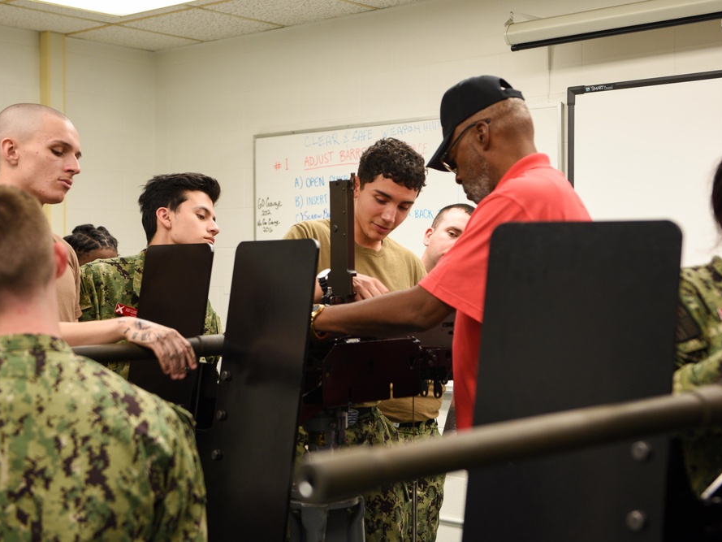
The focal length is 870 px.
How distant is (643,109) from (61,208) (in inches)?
136

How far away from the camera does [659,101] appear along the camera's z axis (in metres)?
3.94

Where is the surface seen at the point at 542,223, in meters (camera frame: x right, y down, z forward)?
(0.25, -0.07, 1.22)

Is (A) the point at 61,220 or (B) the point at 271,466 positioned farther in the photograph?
(A) the point at 61,220

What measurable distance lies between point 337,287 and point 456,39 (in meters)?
3.09

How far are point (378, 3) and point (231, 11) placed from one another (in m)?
0.83

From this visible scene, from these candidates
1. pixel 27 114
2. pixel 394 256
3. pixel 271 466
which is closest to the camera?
pixel 271 466

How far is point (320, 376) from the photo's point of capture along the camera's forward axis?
5.81 ft

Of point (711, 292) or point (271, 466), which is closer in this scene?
point (711, 292)

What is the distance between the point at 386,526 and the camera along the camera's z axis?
237 centimetres

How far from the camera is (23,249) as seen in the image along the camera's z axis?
47.3 inches

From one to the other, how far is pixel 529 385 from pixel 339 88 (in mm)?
4077

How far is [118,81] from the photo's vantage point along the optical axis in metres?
5.72

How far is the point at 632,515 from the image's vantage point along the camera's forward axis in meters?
1.03

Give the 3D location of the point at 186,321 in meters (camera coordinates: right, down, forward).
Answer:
(-0.37, 0.11, 1.86)

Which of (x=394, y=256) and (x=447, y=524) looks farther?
(x=447, y=524)

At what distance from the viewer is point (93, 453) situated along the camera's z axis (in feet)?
3.76

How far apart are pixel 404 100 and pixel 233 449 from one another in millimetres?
3437

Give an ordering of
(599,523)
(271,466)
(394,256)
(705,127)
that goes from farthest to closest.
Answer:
1. (705,127)
2. (394,256)
3. (271,466)
4. (599,523)

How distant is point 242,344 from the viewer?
5.45 ft

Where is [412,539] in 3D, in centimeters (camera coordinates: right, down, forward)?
(15, 76, 248)

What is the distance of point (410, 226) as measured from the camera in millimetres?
4734

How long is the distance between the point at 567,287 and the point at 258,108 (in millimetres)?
4479
